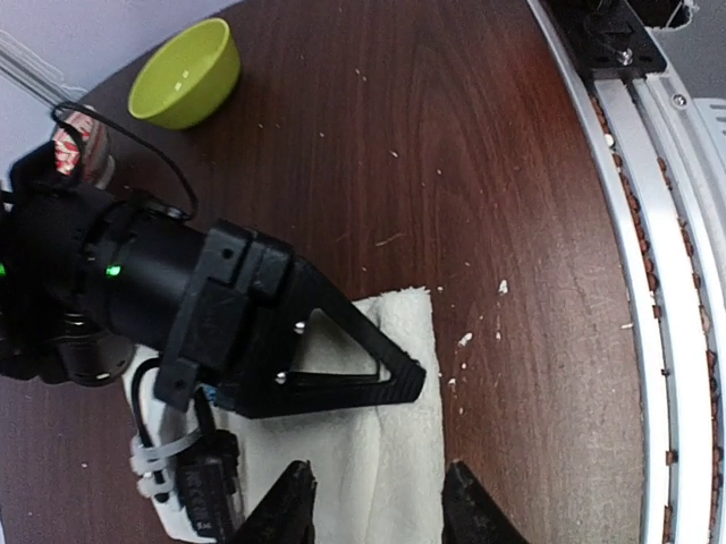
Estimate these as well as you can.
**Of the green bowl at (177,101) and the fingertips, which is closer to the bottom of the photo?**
the fingertips

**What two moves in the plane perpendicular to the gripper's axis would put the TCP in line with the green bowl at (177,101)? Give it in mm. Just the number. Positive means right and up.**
-153, 114

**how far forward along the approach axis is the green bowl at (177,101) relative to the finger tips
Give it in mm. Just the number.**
215

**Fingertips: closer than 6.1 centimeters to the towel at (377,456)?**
no

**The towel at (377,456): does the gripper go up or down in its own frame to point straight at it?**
down

